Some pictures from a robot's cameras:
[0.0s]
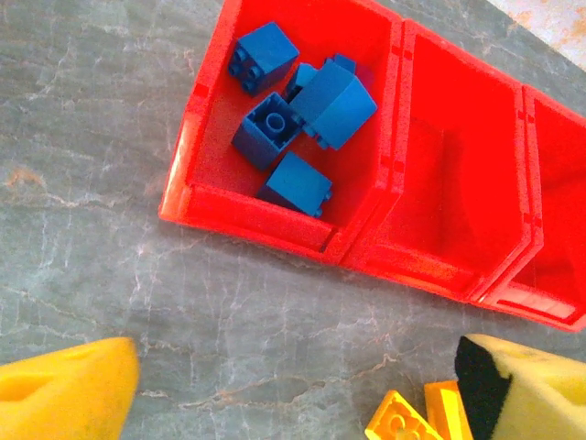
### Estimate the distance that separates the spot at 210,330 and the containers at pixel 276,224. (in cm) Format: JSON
{"answer_cm": 8.0}

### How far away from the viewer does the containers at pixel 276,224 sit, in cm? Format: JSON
{"answer_cm": 22.4}

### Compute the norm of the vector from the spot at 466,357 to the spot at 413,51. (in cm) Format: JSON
{"answer_cm": 22.8}

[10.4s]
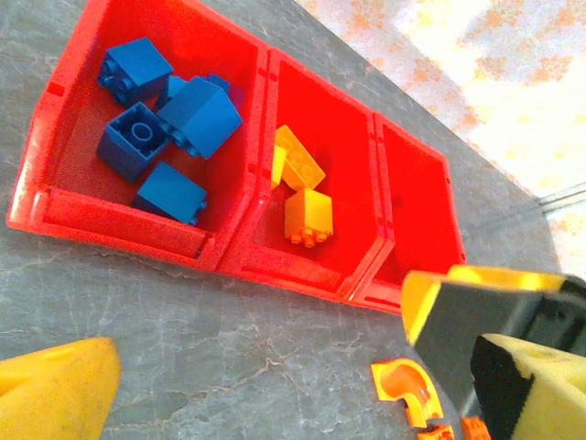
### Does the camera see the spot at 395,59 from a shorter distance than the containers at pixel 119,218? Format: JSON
{"answer": false}

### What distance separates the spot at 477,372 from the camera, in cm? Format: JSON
{"answer_cm": 9.1}

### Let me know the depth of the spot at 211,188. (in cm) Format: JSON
{"answer_cm": 26.8}

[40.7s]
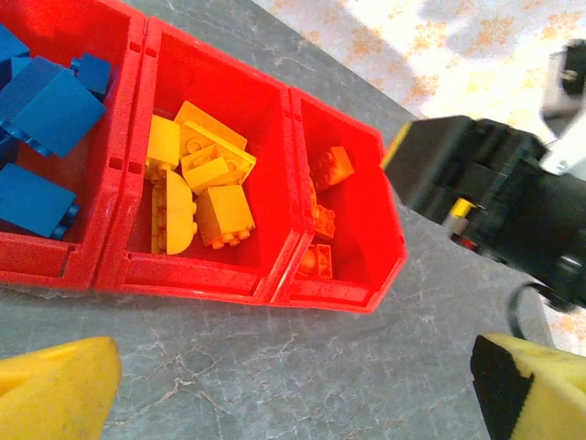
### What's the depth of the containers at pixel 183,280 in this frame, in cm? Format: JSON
{"answer_cm": 23.4}

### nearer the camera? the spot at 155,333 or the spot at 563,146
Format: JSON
{"answer": "spot at 563,146"}

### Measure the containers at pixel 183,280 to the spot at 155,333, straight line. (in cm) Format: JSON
{"answer_cm": 4.7}

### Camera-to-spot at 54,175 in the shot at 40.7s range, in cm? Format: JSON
{"answer_cm": 23.9}

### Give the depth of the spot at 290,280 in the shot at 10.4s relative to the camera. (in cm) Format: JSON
{"answer_cm": 27.9}

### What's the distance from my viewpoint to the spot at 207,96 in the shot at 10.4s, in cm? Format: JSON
{"answer_cm": 22.8}

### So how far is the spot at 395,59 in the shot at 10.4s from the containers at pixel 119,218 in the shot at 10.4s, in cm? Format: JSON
{"answer_cm": 53.0}

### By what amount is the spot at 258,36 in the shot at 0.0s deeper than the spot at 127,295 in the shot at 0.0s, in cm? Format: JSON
{"answer_cm": 4.2}

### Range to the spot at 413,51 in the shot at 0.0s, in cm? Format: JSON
{"answer_cm": 25.2}

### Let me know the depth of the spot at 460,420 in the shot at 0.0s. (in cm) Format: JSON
{"answer_cm": 25.4}

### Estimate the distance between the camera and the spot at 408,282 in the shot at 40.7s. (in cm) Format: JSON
{"answer_cm": 44.5}

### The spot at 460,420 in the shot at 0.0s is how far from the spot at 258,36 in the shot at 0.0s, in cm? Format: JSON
{"answer_cm": 31.1}

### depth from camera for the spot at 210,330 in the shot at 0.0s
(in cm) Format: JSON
{"answer_cm": 23.1}

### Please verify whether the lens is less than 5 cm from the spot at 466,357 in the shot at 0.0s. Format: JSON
{"answer": false}

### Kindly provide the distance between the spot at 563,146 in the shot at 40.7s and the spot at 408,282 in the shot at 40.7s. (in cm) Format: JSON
{"answer_cm": 28.4}

